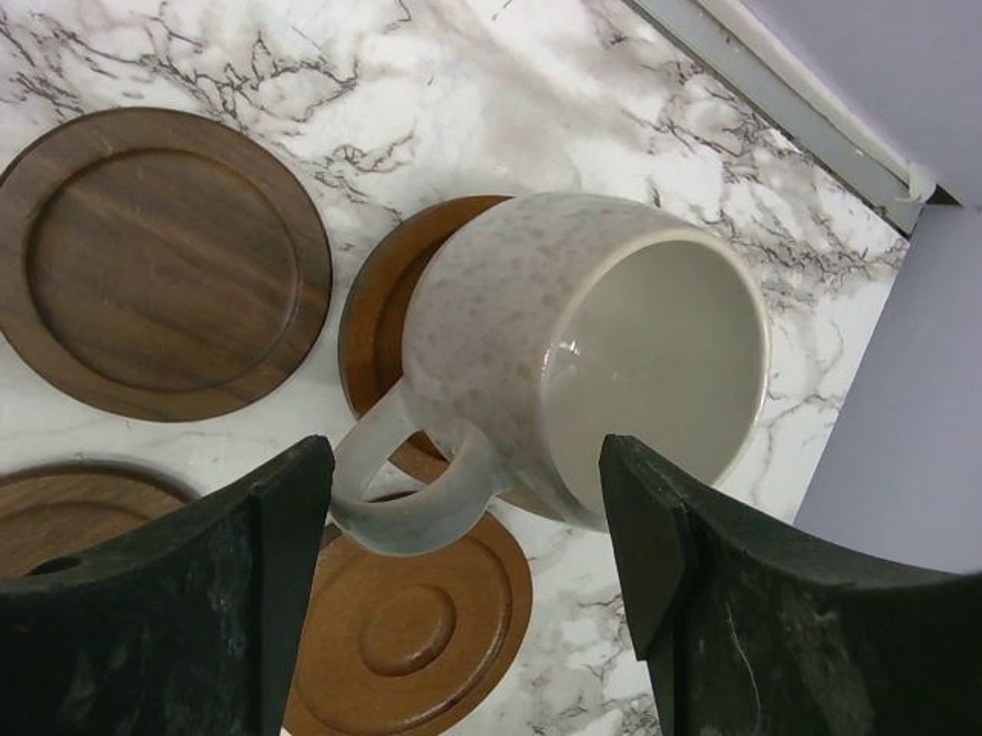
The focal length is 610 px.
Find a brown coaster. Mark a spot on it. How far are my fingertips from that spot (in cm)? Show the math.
Where the fingertips would meet: at (466, 445), depth: about 14.9 cm
Brown coaster: at (164, 256), depth: about 17.2 cm
Ahead = object depth - fingertip depth = 17.2 - 14.9 = 2.3 cm
Right of the fingertips: about -8.8 cm
Down from the fingertips: about -5.1 cm
Distance = sqrt(ahead^2 + right^2 + down^2) = sqrt(2.3^2 + (-8.8)^2 + (-5.1)^2) = 10.4 cm
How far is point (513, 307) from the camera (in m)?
0.14
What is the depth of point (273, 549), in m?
0.11
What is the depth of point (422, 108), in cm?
20.0
